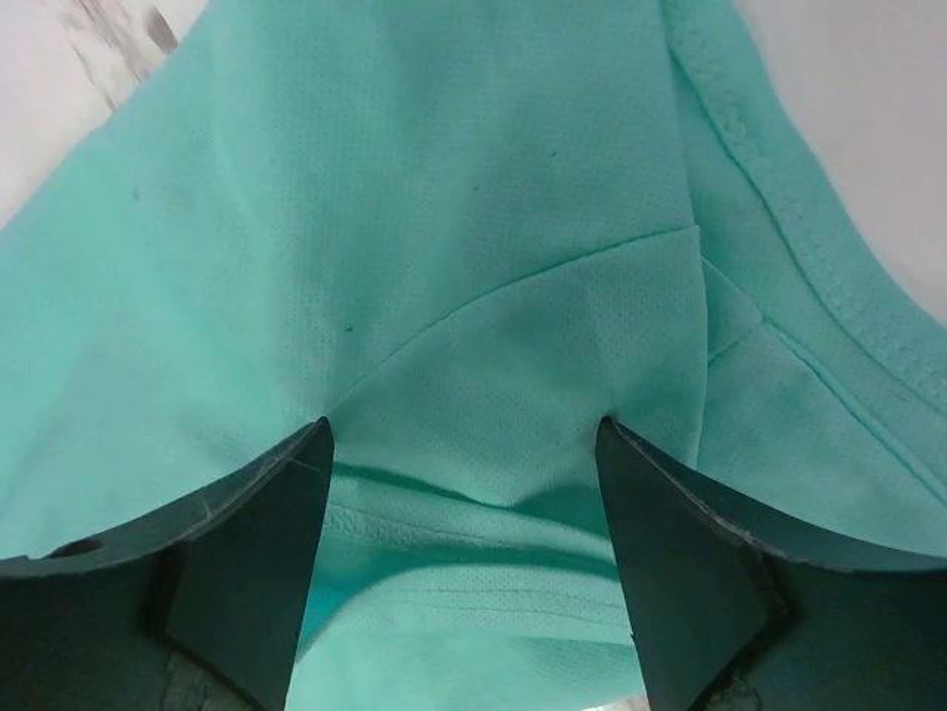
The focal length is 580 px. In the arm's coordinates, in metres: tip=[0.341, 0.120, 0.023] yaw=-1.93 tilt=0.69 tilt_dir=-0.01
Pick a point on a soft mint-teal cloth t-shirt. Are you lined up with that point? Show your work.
Soft mint-teal cloth t-shirt: pixel (465, 230)
Spot straight below the gripper: (463, 437)
Gap right in the image ~ 0.001 m
Gap up in the image ~ 0.052 m
Image right, in the arm's axes = (cos(yaw), sin(yaw)) = (cos(-1.93), sin(-1.93)) = (-0.352, -0.936)
Image up, in the arm's axes = (-sin(yaw), cos(yaw)) = (0.936, -0.352)
Move = gap right * image right + gap up * image up = 0.001 * (-0.352, -0.936) + 0.052 * (0.936, -0.352) = (0.048, -0.019) m
Goal = tip + move = (0.341, 0.120) + (0.048, -0.019) = (0.389, 0.101) m
Distance to move = sqrt(0.048**2 + (-0.019)**2) = 0.052 m
Lined up (within 0.02 m)? 0.052 >= 0.02, so no
